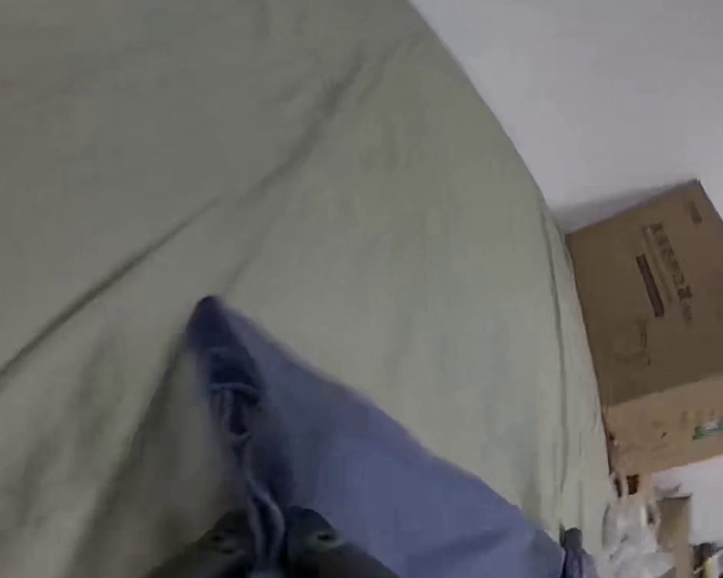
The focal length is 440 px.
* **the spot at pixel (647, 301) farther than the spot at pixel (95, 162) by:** 815mm
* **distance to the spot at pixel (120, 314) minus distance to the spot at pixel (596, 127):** -879mm
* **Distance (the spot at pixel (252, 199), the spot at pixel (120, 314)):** 109mm
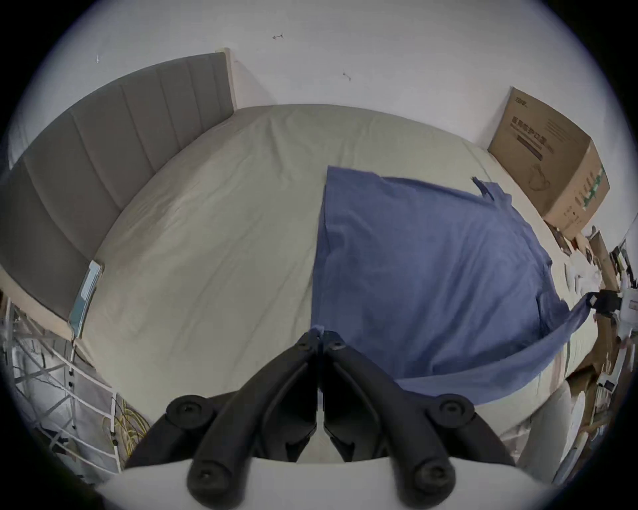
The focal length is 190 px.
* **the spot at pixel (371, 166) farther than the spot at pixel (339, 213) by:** 88mm
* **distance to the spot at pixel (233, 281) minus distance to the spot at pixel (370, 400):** 180mm
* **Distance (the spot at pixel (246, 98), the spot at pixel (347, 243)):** 1014mm
